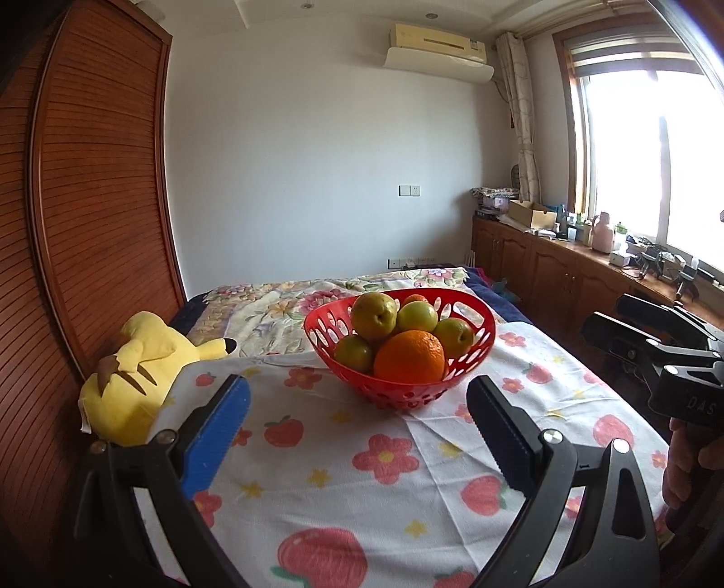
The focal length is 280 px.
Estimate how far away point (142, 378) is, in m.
0.452
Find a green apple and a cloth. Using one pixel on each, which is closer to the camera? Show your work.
Green apple: at (375, 309), depth ≈ 31.7 cm
Cloth: at (411, 499), depth ≈ 21.3 cm
Depths: 21.3 < 31.7
Closer to the camera: cloth
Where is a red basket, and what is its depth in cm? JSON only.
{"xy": [328, 323], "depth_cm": 39.1}
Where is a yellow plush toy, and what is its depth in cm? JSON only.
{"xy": [129, 395], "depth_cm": 38.5}
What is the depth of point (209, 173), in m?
1.724
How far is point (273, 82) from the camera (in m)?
1.505
